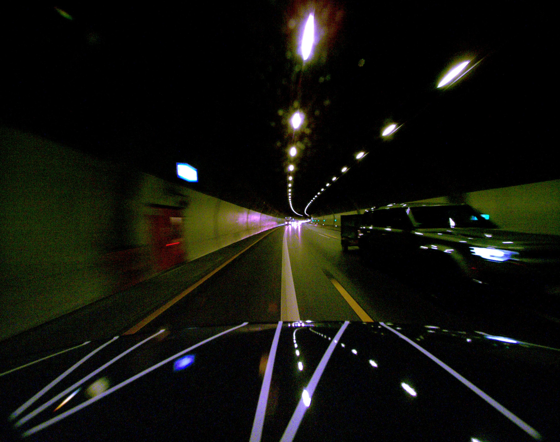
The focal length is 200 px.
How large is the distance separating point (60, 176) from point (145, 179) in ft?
6.77

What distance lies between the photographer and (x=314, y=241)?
1637 cm

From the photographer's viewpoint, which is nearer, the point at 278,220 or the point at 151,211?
the point at 151,211

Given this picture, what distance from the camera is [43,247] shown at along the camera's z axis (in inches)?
131

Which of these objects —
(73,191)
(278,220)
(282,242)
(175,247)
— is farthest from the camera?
(278,220)

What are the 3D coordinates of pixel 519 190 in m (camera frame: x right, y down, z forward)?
(12.64, -1.74, 10.44)

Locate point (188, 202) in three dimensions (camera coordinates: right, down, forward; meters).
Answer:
(-3.86, -0.86, 8.17)

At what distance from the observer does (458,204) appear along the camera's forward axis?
46.8ft

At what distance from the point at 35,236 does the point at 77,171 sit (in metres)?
1.33

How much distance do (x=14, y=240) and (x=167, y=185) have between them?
152 inches

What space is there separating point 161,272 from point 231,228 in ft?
28.7

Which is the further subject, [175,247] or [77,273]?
[175,247]

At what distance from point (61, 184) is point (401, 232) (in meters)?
7.76

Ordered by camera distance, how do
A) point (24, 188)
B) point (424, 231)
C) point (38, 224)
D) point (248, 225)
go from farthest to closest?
point (248, 225) → point (424, 231) → point (38, 224) → point (24, 188)

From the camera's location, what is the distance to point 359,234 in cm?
666

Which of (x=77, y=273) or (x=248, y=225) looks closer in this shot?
(x=77, y=273)

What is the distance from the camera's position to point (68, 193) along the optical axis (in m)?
3.68

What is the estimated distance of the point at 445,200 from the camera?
15251mm

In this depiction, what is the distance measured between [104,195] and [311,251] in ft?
29.3

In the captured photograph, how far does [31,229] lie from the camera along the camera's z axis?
3199 millimetres

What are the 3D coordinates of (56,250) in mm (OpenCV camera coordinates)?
(-4037, 492, 3529)

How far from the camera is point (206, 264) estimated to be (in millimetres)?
8009

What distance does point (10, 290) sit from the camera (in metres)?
2.90
